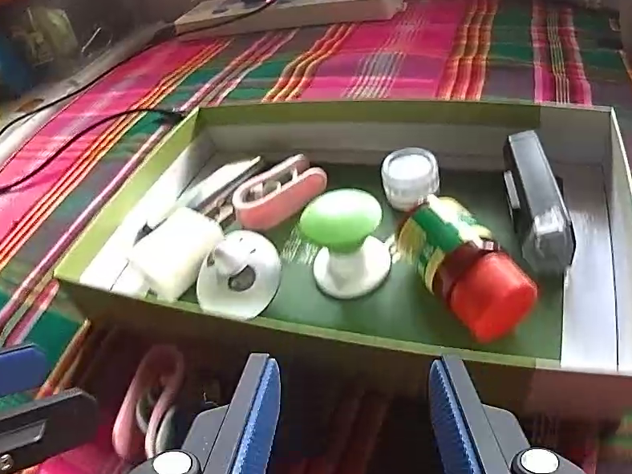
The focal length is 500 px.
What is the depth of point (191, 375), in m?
0.179
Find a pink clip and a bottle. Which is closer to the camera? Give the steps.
Pink clip: at (283, 189), depth ≈ 23.9 cm
Bottle: at (457, 258), depth ≈ 17.3 cm
Compare the depths: 17.3 < 23.9
Closer: bottle
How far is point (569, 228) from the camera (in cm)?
17.8
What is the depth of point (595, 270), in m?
0.192
